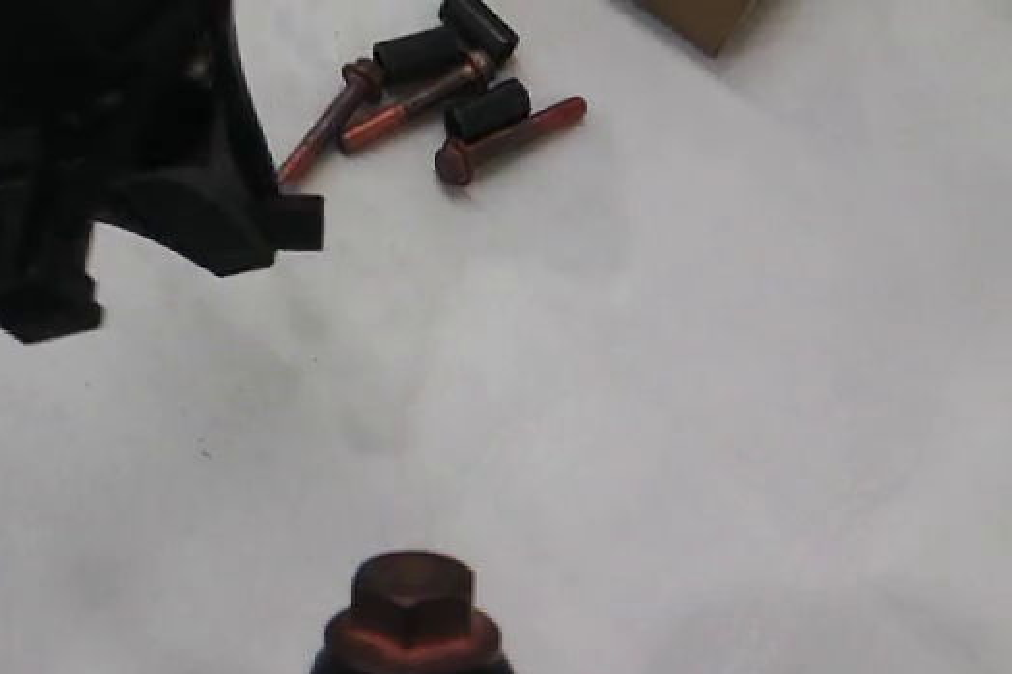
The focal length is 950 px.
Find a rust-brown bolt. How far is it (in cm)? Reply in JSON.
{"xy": [477, 68], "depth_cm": 39.6}
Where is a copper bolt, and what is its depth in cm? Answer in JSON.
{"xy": [460, 159], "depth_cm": 38.3}
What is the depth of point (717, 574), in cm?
35.7
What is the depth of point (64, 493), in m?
0.349
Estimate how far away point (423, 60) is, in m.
0.393
